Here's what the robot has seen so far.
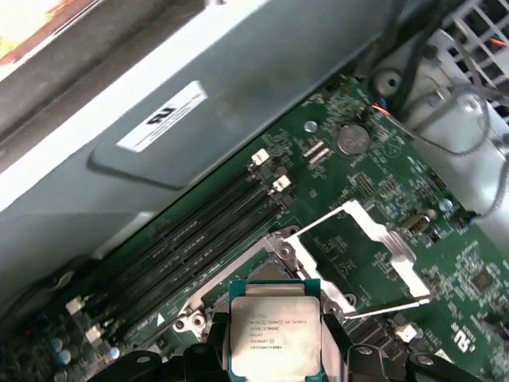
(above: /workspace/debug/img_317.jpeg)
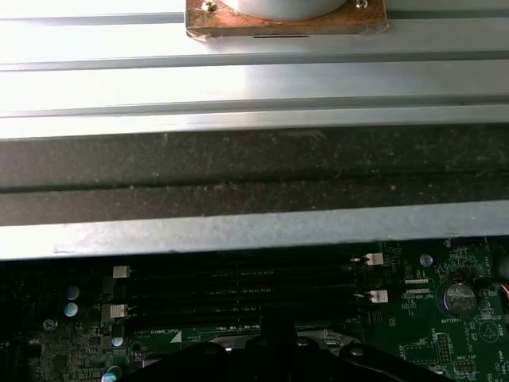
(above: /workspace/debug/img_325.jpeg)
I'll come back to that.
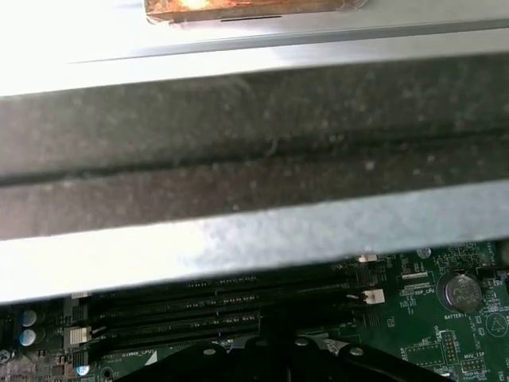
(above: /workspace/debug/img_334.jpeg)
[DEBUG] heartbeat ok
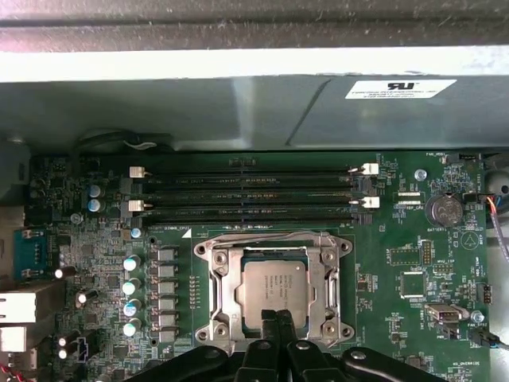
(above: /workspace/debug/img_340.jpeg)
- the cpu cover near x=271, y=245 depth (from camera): 204 mm
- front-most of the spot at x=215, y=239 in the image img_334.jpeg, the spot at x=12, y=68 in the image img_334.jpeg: The spot at x=215, y=239 in the image img_334.jpeg
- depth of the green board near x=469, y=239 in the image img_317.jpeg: 201 mm
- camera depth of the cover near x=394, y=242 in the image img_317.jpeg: 146 mm
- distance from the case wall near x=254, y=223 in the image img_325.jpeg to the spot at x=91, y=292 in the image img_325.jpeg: 176 mm
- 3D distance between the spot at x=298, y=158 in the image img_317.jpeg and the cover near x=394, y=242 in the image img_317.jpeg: 84 mm
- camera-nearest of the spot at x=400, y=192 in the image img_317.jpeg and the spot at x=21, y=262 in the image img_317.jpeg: The spot at x=21, y=262 in the image img_317.jpeg
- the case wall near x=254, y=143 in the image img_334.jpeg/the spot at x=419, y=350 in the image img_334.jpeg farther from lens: The spot at x=419, y=350 in the image img_334.jpeg
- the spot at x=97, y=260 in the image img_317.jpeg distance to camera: 205 mm
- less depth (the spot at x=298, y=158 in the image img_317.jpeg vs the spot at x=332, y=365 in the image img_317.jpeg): The spot at x=332, y=365 in the image img_317.jpeg
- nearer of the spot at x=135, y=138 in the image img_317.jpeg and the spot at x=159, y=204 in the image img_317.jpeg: The spot at x=135, y=138 in the image img_317.jpeg
